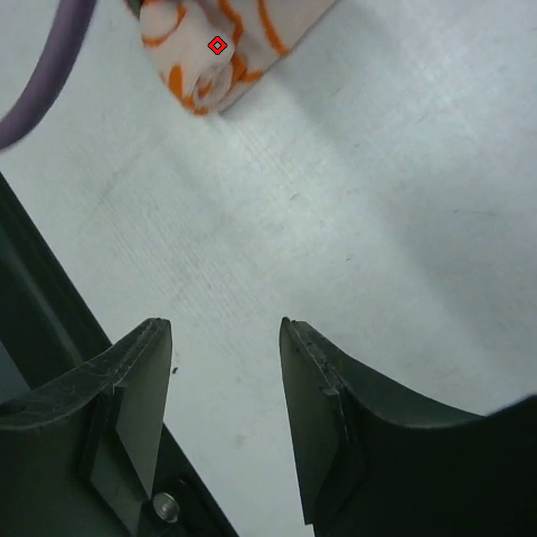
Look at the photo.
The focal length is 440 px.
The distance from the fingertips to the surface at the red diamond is 7.4 in.
